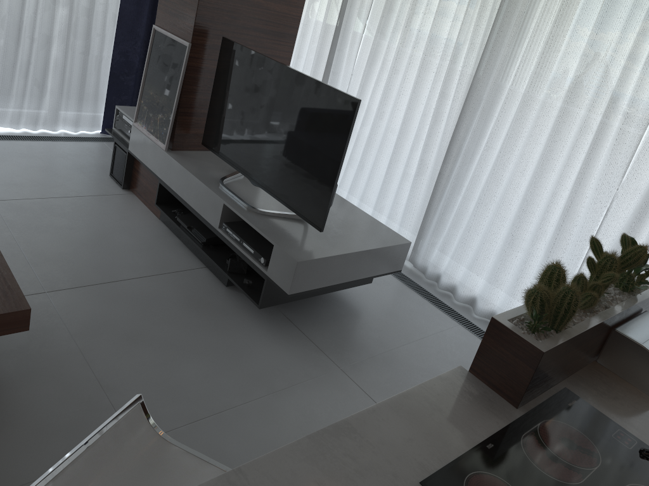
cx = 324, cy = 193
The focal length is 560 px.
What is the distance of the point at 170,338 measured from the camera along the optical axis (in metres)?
2.69

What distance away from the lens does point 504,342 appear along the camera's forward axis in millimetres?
1644

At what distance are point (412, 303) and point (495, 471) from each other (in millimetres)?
2286

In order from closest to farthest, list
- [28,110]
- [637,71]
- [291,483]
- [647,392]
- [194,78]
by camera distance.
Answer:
1. [291,483]
2. [647,392]
3. [637,71]
4. [194,78]
5. [28,110]

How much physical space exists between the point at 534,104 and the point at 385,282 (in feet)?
4.91

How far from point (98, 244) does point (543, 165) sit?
2.67 metres

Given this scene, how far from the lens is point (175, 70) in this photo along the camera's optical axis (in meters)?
3.51

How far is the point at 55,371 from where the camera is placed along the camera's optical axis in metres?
2.31

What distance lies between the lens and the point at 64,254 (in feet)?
10.2

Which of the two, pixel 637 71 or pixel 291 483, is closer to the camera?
pixel 291 483

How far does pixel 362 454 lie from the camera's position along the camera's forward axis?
4.29ft

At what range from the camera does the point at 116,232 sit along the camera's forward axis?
137 inches

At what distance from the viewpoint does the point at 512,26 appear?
3486mm

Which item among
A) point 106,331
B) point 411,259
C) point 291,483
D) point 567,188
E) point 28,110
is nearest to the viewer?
point 291,483

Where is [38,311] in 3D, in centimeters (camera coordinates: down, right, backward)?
(56, -134, -262)

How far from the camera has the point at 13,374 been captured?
2.24 metres

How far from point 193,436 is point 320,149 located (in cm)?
142

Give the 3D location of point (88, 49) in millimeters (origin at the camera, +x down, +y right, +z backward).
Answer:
(-1188, -1953, -4631)

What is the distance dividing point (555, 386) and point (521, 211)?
5.83 ft

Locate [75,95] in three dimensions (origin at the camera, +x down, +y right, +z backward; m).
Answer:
(-0.83, -2.11, -4.76)

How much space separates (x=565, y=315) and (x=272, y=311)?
5.93 feet

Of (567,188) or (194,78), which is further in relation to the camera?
(194,78)

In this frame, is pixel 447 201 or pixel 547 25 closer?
pixel 547 25
